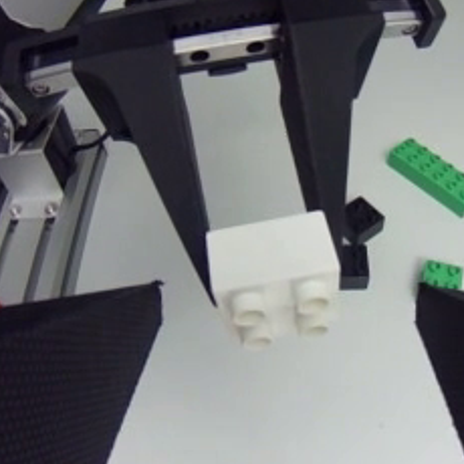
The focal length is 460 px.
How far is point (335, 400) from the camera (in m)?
0.29
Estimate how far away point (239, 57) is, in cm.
16.2
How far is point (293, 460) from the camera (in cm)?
26.2
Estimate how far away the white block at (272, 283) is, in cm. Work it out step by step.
Physical size ≈ 3.1 cm
Edges: (215, 294), (340, 270)
Apparent size = √((340 - 215)² + (294 - 270)²) = 127 px
Distance = focal length × physical size / apparent size = 460 × 3.1 / 127 = 11.2 cm
